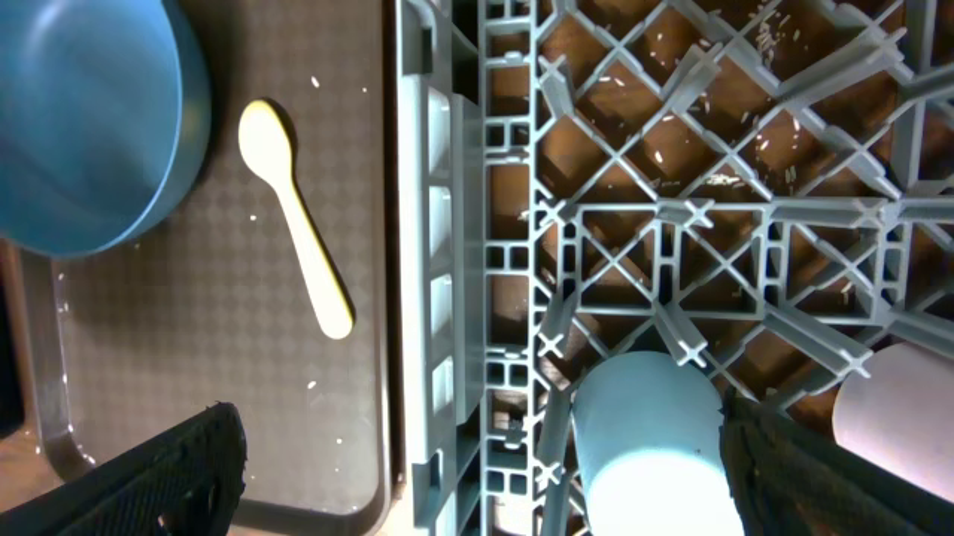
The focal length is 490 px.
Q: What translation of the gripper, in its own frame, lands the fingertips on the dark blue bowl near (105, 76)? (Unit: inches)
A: The hand-frame displacement from the fingertips to the dark blue bowl near (105, 76) is 10.1 in to the left, 2.1 in up and 11.2 in forward.
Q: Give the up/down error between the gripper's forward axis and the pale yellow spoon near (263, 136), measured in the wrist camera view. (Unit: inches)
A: Estimate: 0.8 in up.
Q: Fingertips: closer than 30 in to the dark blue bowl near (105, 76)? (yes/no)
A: yes
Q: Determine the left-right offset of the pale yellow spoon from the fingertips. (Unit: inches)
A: For the pale yellow spoon: 5.3 in to the left.
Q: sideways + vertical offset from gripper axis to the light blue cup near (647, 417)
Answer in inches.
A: In the gripper's own frame, pointing the fingers straight at the light blue cup near (647, 417) calls for a shift of 2.7 in to the right and 2.5 in down.
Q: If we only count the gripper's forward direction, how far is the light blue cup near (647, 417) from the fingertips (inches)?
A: Roughly 3.1 in.
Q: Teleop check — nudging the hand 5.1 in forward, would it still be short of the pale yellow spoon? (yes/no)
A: yes
